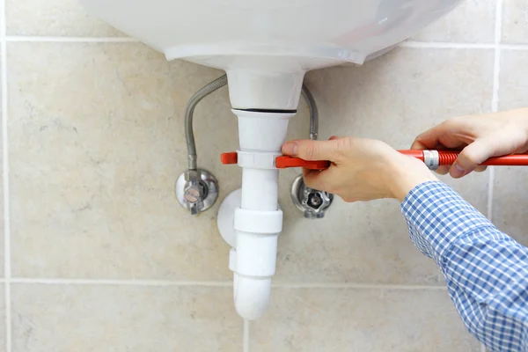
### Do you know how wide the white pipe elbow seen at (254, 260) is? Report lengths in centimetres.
Looks like 5 cm.

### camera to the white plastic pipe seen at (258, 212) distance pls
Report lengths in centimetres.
90 cm.

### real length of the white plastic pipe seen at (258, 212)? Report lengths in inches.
9 in or so.

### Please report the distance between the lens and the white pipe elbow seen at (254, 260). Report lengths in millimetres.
I'd say 907 mm.

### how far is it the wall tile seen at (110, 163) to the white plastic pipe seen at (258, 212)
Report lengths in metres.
~0.23 m

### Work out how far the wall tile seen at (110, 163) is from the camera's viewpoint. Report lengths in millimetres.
Roughly 1021 mm.

